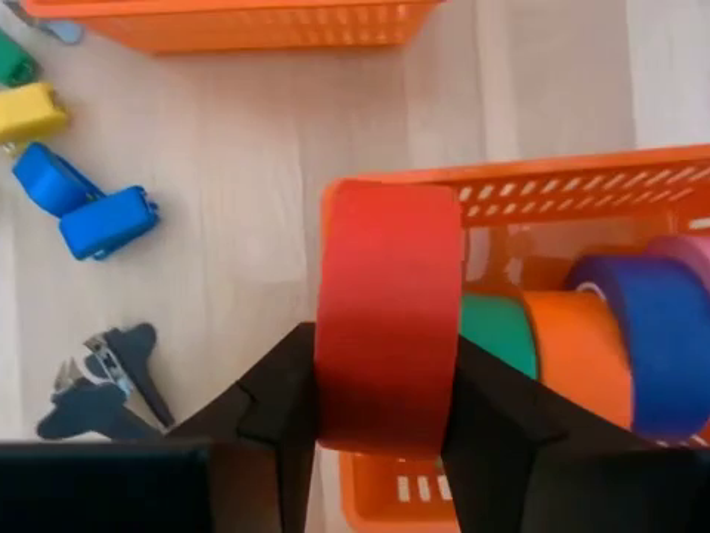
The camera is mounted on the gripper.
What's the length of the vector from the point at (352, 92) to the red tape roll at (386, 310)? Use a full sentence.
The straight-line distance between the point at (352, 92) and the red tape roll at (386, 310) is 15.3cm.
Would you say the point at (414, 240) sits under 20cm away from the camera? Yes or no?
yes
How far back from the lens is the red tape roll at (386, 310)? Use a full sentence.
The estimated depth of the red tape roll at (386, 310) from the camera is 8.1cm.
